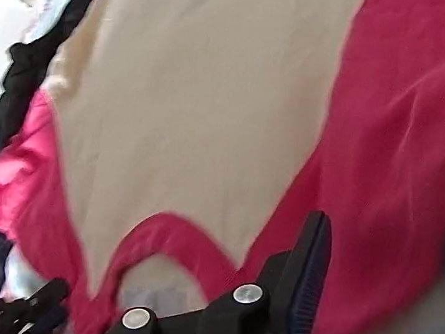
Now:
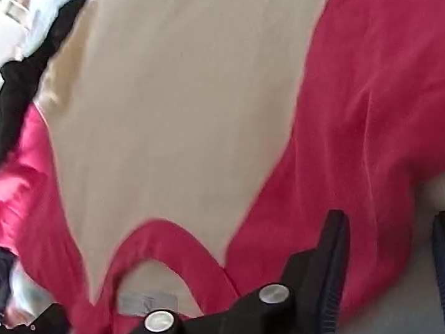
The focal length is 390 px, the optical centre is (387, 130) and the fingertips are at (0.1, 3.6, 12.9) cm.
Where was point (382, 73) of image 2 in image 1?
[432, 72]
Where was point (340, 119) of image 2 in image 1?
[379, 116]
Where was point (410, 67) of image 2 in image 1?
out of view
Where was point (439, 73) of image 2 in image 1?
out of view
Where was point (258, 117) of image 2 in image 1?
[288, 111]
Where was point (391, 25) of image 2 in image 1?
[439, 24]
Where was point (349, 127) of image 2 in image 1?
[387, 124]
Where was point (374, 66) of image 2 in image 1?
[424, 64]
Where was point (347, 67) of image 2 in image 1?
[390, 63]
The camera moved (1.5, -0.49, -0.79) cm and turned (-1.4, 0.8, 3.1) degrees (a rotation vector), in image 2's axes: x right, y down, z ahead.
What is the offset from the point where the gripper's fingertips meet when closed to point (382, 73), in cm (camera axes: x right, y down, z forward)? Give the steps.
In image 1: (432, 72)
Lens distortion: small
Corrected for the turn = (432, 72) rotated by (1.4, -0.8, -3.1) degrees = (423, 60)
Shift in x = 423 − 382 = 41 px
Pixels from centre = 423 − 387 = 36 px
Depth = (focal length × move right − pixels from centre × move ahead) ÷ shift = (390 × 1.5 − 36 × (-0.79)) ÷ 41 = (585 − (-28.44)) ÷ 41 = 613.44 ÷ 41 = 15.0 cm
Right of the camera = (x − centre x) × depth ÷ focal length = (382 − 387) × 15.0 ÷ 390 = -0.2 cm
Down from the camera = (y − centre y) × depth ÷ focal length = (73 − 130) × 15.0 ÷ 390 = -2.2 cm
Offset = (right, down, depth) − fingertips = (-0.2, -2.2, 15.0) − (0.1, 3.6, 12.9) = (-0.3, -5.8, 2.1) cm
Between the fingers? no
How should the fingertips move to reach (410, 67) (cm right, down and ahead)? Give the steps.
In image 1: out of view, so can't triangulate
Estimated depth ≈ 14.1 cm
Right of the camera = (x − centre x) × depth ÷ focal length = (410 − 387) × 14.1 ÷ 390 = 0.8 cm
Down from the camera = (y − centre y) × depth ÷ focal length = (67 − 130) × 14.1 ÷ 390 = -2.3 cm
Offset = (right, down, depth) − fingertips = (0.8, -2.3, 14.1) − (0.1, 3.6, 12.9) = (0.7, -5.9, 1.2) cm
Between the fingers? no
